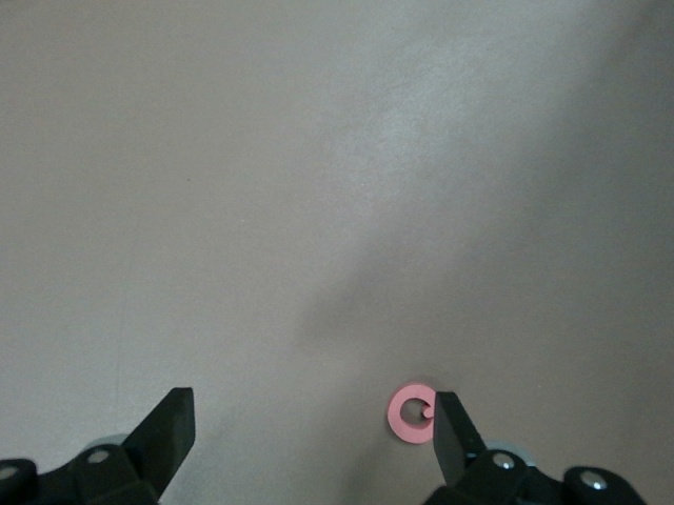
[INFO] estimated depth of pixel <232, 21> (centimetres): 26
[INFO] estimated depth of the pink-red round letter at <413, 413> (centimetres): 24
[INFO] estimated depth of pixel <531, 342> (centimetres): 24
[INFO] estimated depth of pixel <368, 192> (centimetres): 25
